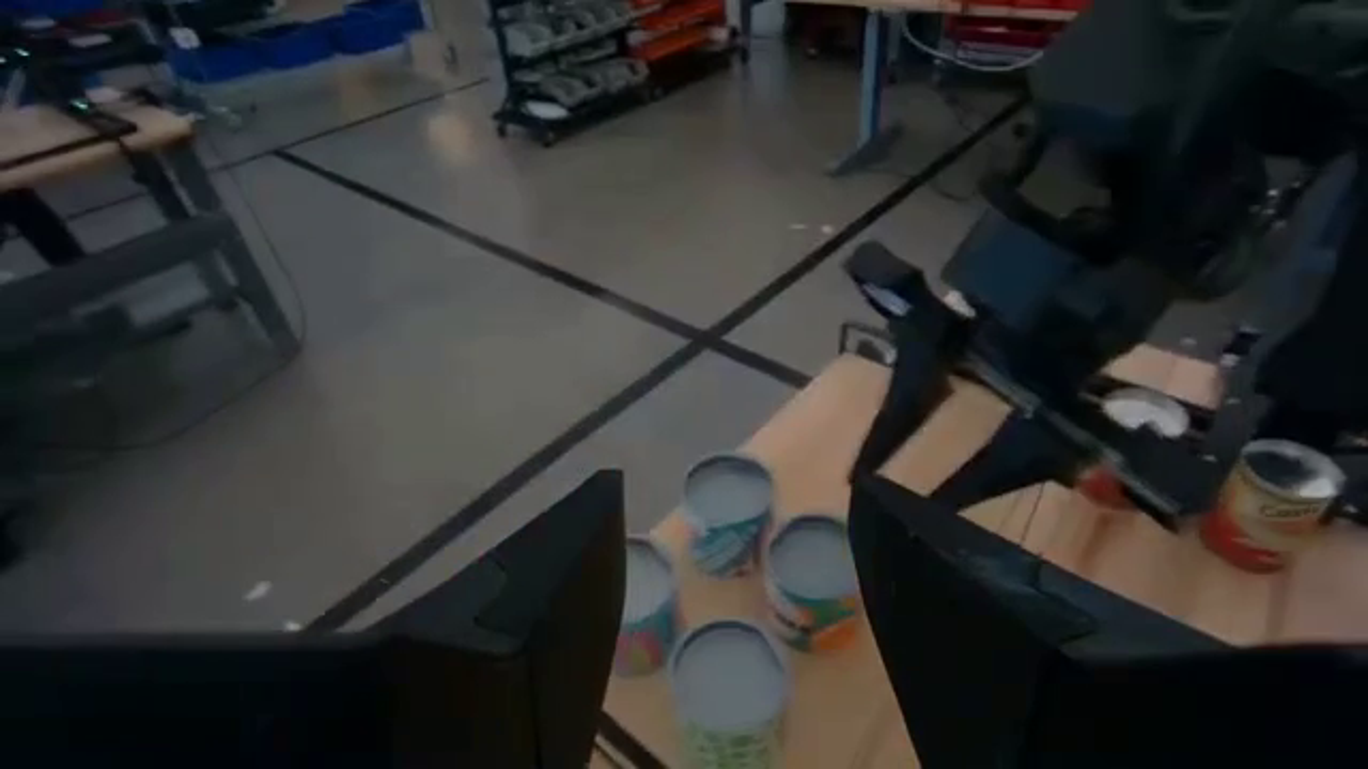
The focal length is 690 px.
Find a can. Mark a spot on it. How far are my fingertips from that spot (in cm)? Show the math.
Where the fingertips would meet: pixel (752, 511), depth ≈ 11.0 cm
Can: pixel (1285, 481), depth ≈ 57.8 cm
Forward = object depth - fingertip depth = 57.8 - 11.0 = 46.8 cm
Right of the fingertips ≈ 49.4 cm
Down from the fingertips ≈ 5.8 cm
Distance = sqrt(forward^2 + right^2 + down^2) = sqrt(46.8^2 + 49.4^2 + 5.8^2) = 68.3 cm
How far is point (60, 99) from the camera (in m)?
2.07
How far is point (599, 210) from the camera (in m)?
3.38
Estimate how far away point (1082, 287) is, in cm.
24.2
